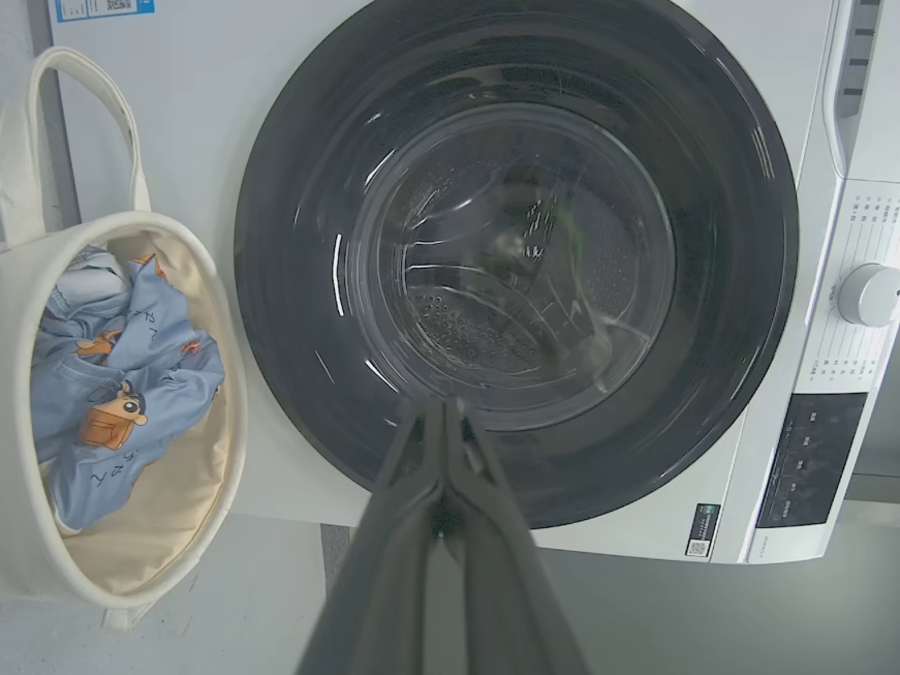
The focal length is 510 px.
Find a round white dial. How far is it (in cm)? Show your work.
Pixel: (871, 294)
Edge pixels: (856, 324), (882, 264)
Size in the image = √((882 − 856)² + (324 − 264)²) = 65 px
Real size ≈ 5.5 cm
Depth = focal length × real size ÷ size in the image = 510 × 5.5 ÷ 65 = 43.2 cm
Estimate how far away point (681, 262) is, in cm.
46.2
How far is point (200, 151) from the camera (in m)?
0.489
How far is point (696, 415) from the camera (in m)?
0.455
